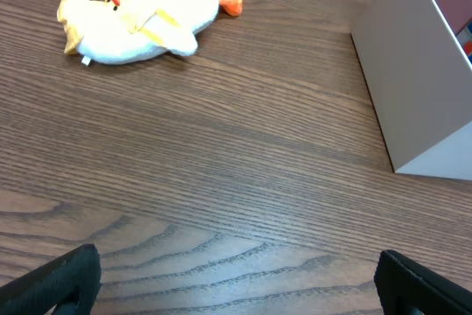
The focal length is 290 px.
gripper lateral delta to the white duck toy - Left: 9 centimeters.
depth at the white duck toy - 21 centimeters.
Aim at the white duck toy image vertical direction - Up.
